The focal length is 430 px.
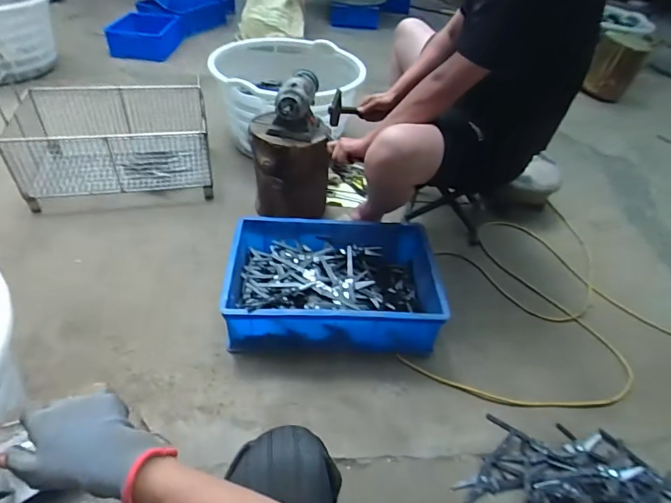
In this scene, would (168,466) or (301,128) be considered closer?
(168,466)

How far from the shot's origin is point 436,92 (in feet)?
3.271

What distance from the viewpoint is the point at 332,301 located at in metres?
1.044

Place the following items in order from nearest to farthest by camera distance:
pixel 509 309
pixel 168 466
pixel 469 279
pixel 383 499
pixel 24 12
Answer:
pixel 168 466 → pixel 383 499 → pixel 509 309 → pixel 469 279 → pixel 24 12

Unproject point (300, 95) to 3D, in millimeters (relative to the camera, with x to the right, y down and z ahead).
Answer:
(-94, -421, 1162)

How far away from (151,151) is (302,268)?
714 millimetres

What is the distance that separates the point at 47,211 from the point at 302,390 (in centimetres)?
104.7

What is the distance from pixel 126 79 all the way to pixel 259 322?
177.3 centimetres

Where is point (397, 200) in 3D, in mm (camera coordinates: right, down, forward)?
(157, -129, 1092)

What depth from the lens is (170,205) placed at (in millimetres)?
1445

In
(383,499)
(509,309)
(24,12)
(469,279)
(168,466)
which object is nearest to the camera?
(168,466)

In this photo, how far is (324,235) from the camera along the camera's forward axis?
3.924 feet

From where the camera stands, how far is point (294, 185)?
1263mm

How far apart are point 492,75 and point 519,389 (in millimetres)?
839

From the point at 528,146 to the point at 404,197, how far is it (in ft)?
1.244

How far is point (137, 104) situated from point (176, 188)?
0.398 meters

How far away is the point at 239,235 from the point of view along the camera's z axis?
3.718 ft

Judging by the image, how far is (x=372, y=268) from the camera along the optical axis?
1168mm

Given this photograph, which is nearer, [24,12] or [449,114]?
[449,114]

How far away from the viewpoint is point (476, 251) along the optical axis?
1309mm

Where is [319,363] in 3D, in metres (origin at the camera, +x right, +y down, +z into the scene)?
(-0.037, 0.258, 0.993)

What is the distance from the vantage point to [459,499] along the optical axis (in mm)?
826

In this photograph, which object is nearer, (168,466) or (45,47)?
(168,466)
